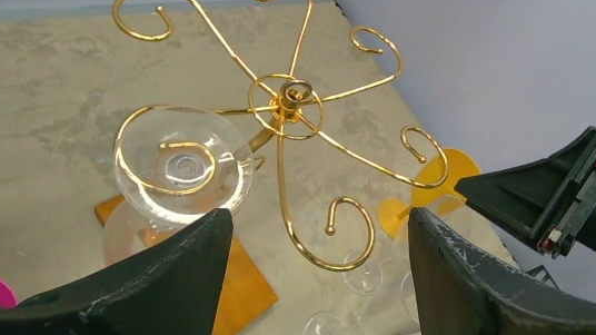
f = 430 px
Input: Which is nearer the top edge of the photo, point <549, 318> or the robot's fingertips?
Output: the robot's fingertips
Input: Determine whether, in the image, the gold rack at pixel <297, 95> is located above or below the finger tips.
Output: above
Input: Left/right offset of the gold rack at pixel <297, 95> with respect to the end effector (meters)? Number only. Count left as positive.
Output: +0.023
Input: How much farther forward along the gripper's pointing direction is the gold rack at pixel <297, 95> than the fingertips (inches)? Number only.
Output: 5.8
